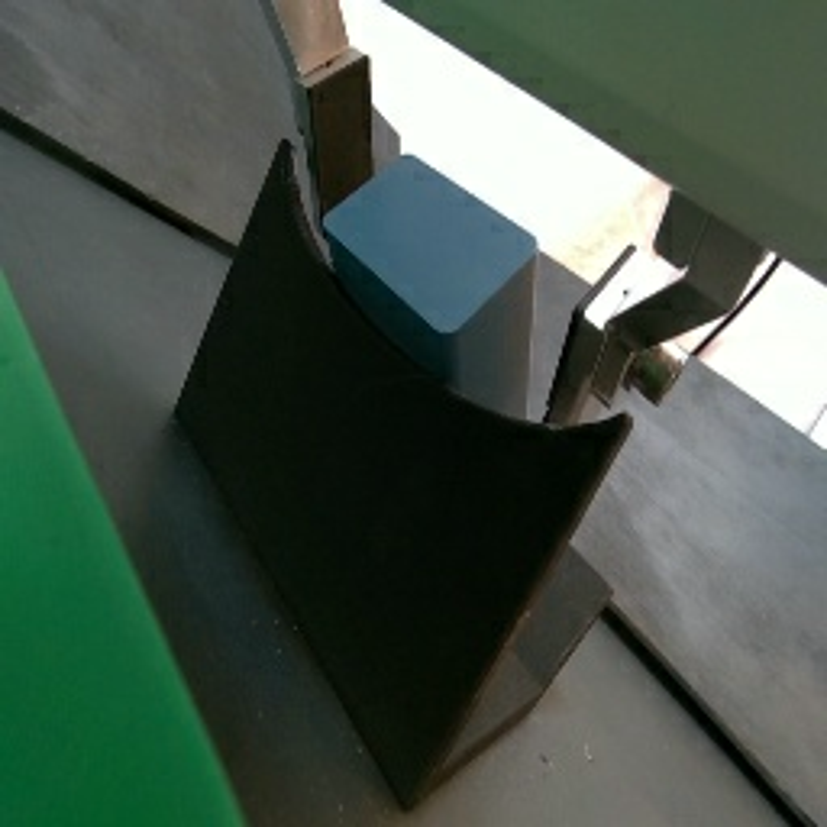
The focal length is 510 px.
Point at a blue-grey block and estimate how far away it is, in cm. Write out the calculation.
Pixel: (447, 276)
Opposite edges: (336, 207), (527, 334)
Size in pixels = sqrt((527 - 336)^2 + (334 - 207)^2) = 229 px
Physical size: about 5.6 cm
Distance from the camera = focal length * physical size / size in pixels = 510 * 5.6 / 229 = 12.5 cm
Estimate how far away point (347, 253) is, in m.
0.128
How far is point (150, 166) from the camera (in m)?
0.333
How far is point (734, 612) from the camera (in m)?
0.289
